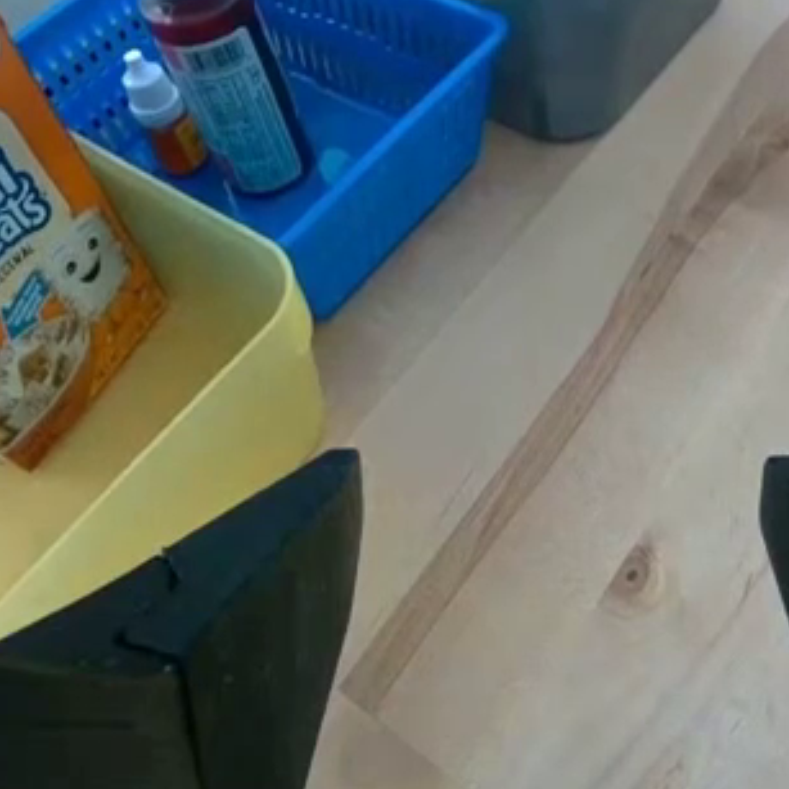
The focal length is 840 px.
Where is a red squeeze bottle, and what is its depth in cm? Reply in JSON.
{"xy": [199, 8], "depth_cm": 24.7}
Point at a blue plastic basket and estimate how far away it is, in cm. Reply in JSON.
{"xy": [386, 47], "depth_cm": 29.8}
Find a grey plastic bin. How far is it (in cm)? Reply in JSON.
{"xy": [610, 1], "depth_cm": 26.5}
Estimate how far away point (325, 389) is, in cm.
26.3
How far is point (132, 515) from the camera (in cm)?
18.5
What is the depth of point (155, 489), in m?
0.187
